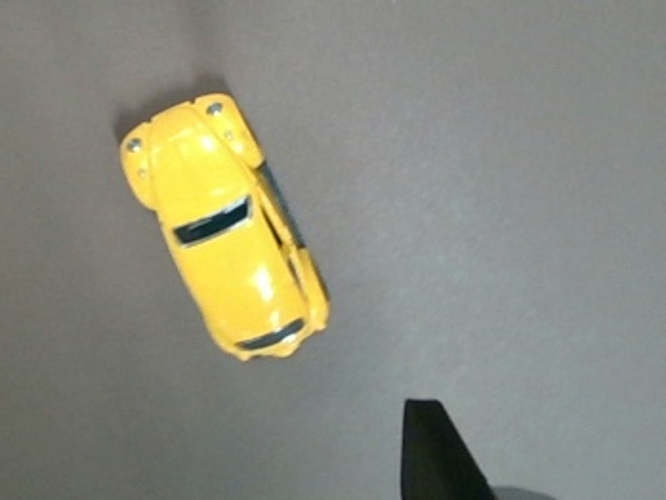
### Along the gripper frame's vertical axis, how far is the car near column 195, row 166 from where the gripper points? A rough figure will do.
2 inches up

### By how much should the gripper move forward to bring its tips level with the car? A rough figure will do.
About 4 inches

